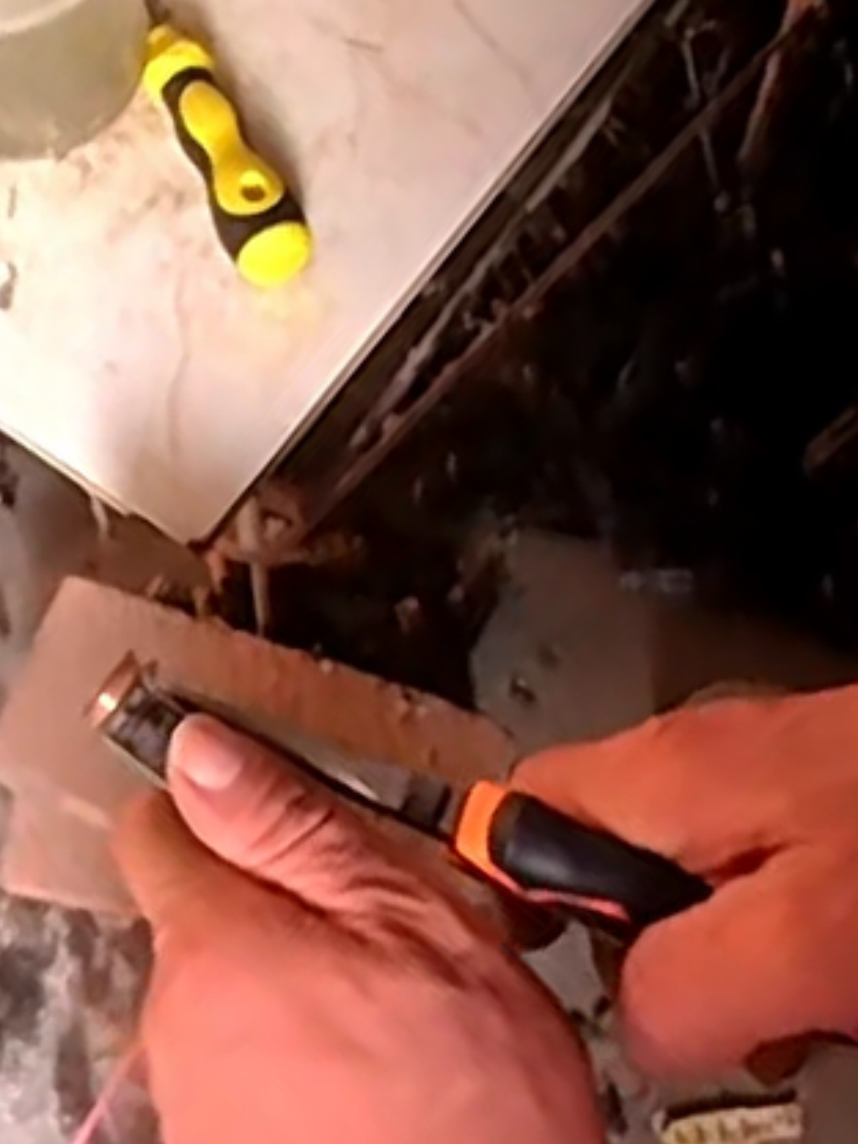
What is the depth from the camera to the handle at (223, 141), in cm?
45.2
